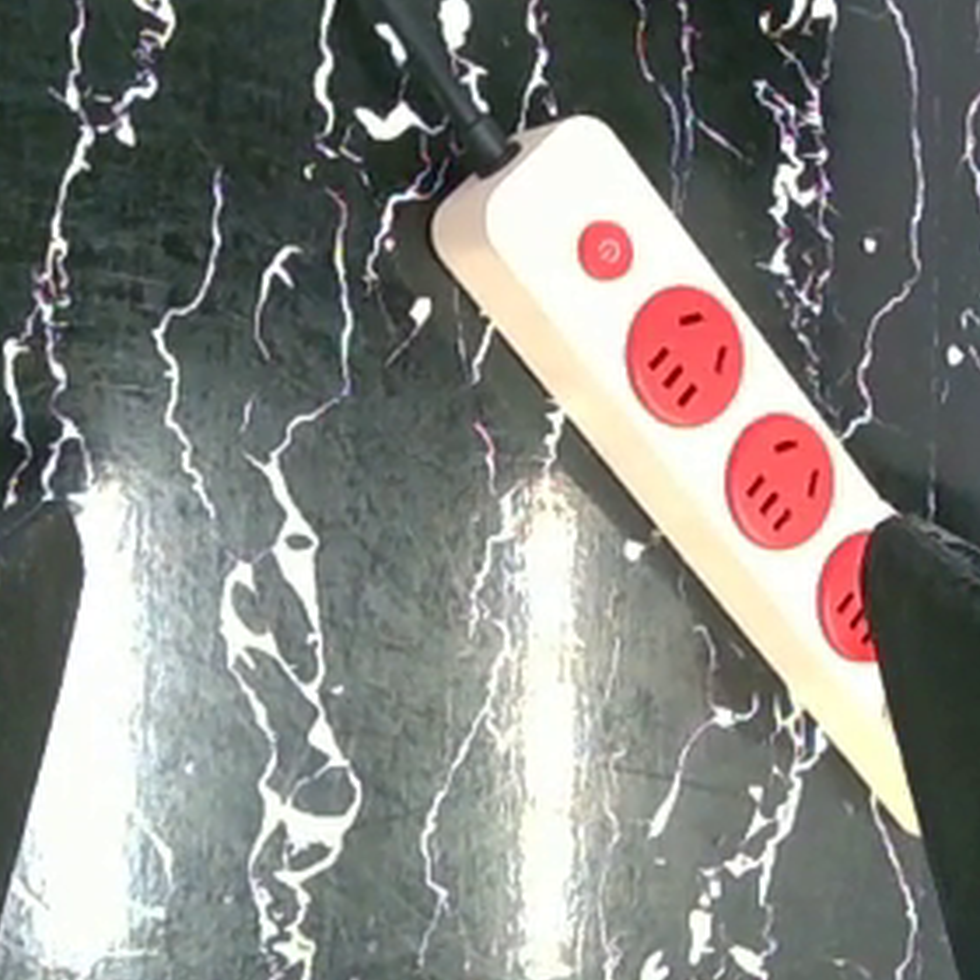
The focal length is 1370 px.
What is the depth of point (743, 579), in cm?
36.5
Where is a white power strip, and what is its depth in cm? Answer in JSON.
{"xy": [568, 246], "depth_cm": 33.4}
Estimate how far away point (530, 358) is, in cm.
35.6
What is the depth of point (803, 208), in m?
0.409
